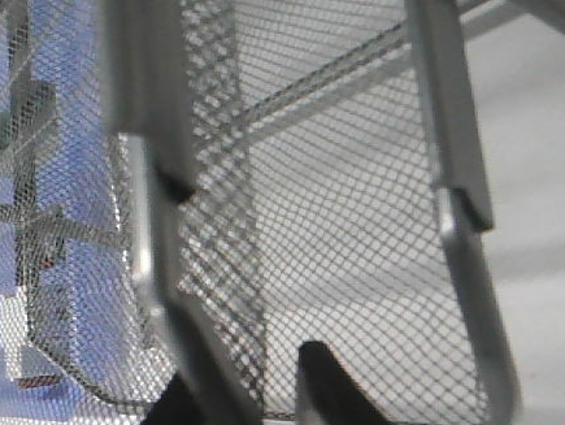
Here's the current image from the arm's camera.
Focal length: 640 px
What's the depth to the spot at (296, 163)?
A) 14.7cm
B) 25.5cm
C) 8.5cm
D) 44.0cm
B)
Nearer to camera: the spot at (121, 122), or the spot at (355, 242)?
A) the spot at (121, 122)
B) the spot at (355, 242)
A)
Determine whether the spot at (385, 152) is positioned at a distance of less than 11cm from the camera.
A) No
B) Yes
A)
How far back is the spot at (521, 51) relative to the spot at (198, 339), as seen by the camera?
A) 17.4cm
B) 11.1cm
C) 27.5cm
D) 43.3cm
B)
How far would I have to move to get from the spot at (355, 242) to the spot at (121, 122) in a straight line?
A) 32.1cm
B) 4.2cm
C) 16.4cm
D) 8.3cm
C)
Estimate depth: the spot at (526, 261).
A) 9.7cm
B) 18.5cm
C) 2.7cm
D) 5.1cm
B)
